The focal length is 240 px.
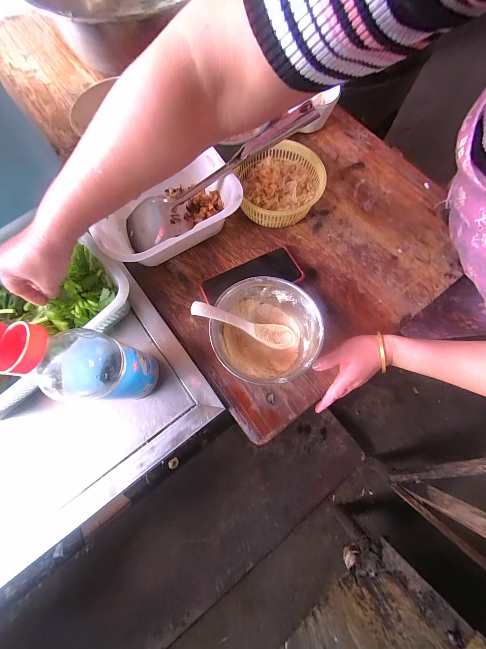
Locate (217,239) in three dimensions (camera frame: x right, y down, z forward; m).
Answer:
(-0.046, -0.152, 0.439)

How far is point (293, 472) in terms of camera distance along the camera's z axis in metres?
1.000

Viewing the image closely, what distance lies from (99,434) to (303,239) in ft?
1.475

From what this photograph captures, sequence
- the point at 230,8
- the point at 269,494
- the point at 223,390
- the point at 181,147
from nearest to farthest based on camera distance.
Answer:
1. the point at 230,8
2. the point at 181,147
3. the point at 223,390
4. the point at 269,494

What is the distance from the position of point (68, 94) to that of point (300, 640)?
4.506 ft

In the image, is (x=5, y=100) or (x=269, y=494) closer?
(x=5, y=100)

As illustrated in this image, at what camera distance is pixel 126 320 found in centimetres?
39.3

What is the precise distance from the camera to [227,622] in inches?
35.11

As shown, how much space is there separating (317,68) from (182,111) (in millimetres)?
106

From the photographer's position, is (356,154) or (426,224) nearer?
(426,224)

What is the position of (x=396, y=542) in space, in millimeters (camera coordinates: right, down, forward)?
(590, 837, 938)

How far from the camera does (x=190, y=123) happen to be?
21.1cm

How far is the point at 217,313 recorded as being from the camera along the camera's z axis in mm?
319

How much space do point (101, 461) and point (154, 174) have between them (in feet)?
1.204

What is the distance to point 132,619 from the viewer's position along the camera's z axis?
2.858ft

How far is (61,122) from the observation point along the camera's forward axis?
0.531 meters

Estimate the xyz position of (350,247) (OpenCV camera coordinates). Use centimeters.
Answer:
(19.0, -13.6, 43.3)

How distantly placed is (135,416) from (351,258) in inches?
16.97

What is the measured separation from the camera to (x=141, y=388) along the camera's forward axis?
0.310m

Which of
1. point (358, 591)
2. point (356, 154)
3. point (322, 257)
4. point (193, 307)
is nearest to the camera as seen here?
point (193, 307)

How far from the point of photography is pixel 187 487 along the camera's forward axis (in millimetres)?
931

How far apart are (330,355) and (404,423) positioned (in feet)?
3.327

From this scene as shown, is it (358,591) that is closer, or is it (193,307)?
(193,307)
